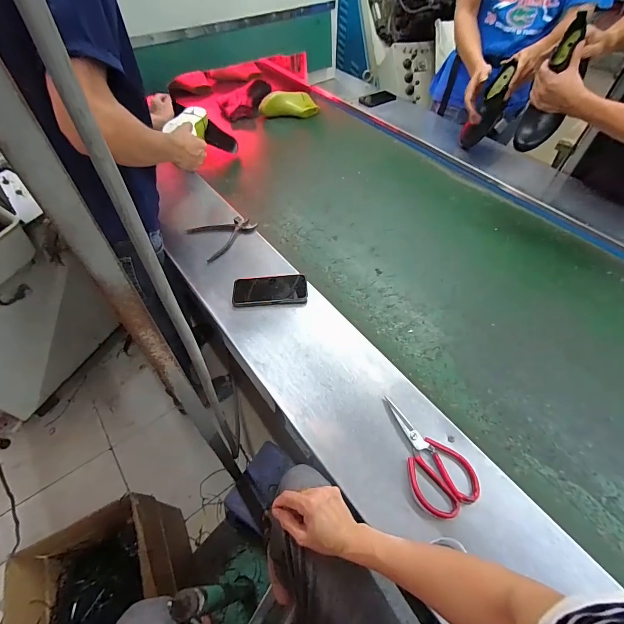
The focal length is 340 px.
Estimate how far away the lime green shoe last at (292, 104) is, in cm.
140.0
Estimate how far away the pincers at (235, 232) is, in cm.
92.0
